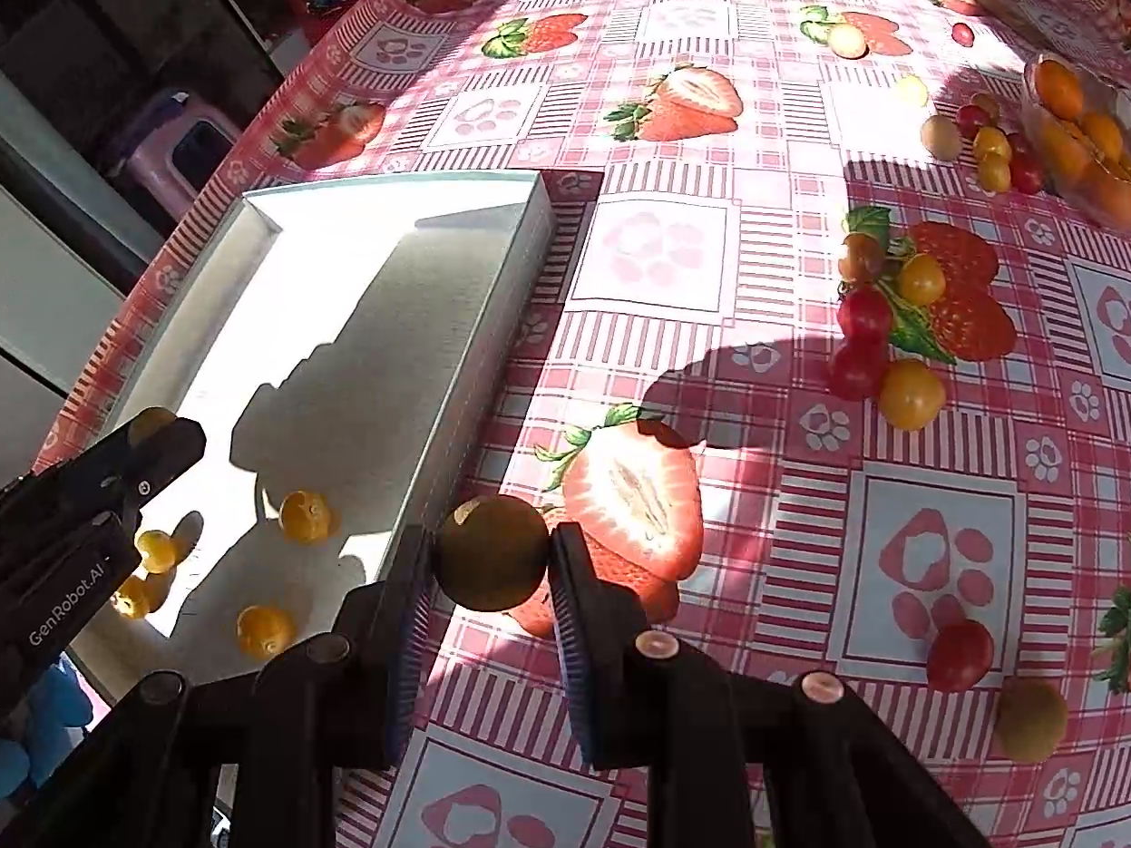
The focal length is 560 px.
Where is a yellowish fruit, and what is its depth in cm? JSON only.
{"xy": [493, 537], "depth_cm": 11.3}
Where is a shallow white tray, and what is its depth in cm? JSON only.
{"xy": [332, 341], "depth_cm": 26.7}
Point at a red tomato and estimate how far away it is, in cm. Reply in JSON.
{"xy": [866, 316], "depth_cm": 16.3}
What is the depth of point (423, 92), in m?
0.380
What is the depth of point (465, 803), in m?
0.150
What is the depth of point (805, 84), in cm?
25.0
